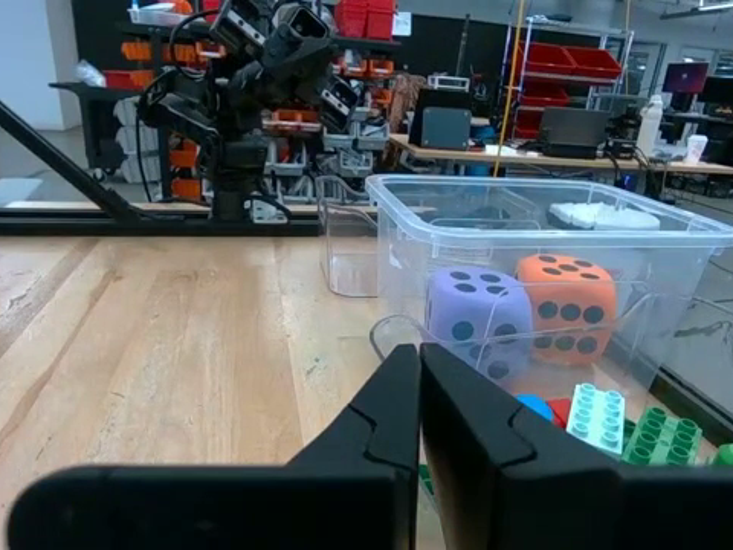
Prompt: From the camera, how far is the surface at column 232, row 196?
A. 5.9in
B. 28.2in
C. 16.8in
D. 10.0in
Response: B.

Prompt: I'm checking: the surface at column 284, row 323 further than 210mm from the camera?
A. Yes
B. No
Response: A.

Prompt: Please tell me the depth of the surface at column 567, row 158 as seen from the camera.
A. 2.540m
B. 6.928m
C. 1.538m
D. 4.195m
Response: A.

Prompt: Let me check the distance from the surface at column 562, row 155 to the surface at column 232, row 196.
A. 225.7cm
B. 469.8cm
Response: A.

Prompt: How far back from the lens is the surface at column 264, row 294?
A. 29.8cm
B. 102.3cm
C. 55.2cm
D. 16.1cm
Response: C.

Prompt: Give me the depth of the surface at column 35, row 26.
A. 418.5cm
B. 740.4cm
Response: A.

